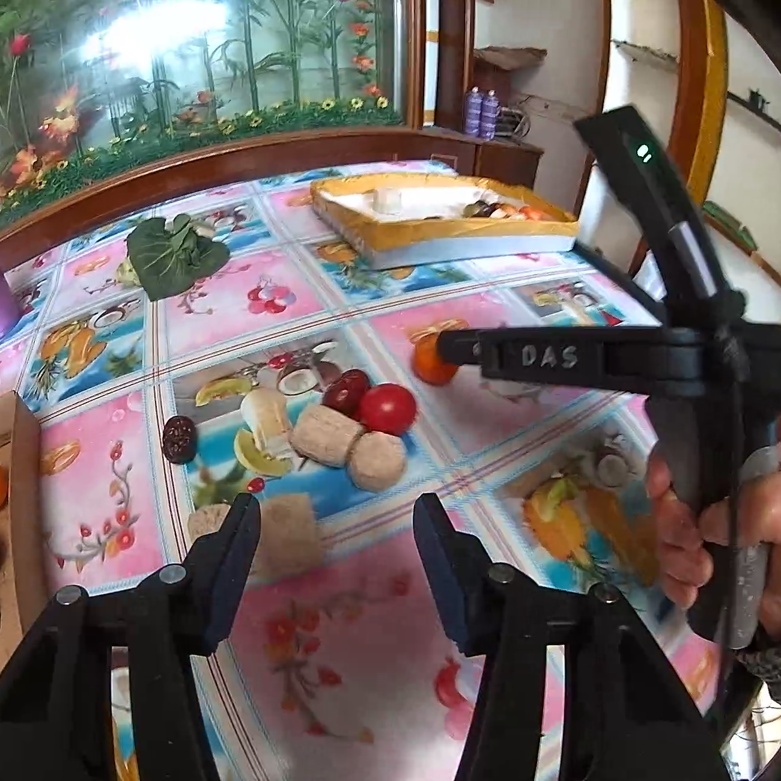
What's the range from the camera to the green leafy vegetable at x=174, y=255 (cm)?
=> Close to 30.1 cm.
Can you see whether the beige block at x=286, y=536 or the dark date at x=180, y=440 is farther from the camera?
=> The dark date is further away.
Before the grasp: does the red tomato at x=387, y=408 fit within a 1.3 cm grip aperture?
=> No.
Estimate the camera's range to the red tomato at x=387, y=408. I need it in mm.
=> It's about 186 mm away.
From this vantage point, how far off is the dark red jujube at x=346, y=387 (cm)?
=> Close to 20.0 cm.
